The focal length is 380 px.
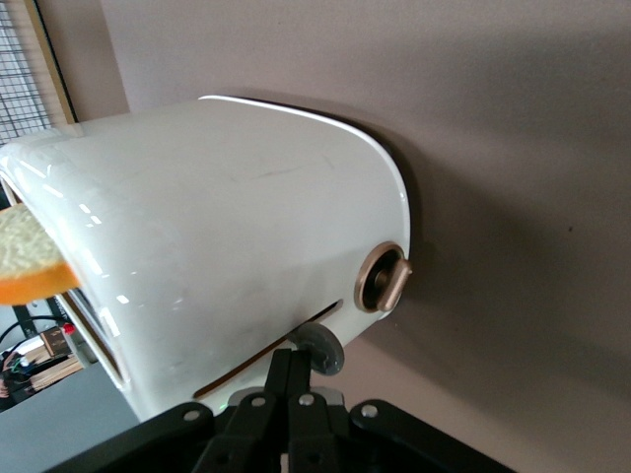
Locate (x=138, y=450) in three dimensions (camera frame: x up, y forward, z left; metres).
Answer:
(-0.051, 0.089, 0.043)

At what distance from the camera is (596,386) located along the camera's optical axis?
182 mm

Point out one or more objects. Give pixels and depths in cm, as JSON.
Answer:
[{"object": "button", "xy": [318, 350], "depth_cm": 15.2}]

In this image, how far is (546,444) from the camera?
21.4cm

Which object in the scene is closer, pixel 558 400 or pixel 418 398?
pixel 558 400

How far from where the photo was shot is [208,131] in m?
0.198

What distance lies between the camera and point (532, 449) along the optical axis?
222 millimetres

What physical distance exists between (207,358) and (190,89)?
0.287 meters

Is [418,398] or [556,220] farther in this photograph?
[418,398]

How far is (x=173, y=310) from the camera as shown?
125 millimetres

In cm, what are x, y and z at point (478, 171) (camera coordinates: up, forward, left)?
(3.2, 18.4, -7.7)

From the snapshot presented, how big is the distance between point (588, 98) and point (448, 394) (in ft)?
0.644

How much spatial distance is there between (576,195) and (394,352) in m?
0.167

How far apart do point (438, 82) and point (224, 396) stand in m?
0.170

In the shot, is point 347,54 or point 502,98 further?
point 347,54

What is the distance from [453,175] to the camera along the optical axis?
0.639 feet

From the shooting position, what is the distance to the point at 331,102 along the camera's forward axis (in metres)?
0.234

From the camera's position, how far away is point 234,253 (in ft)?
0.452
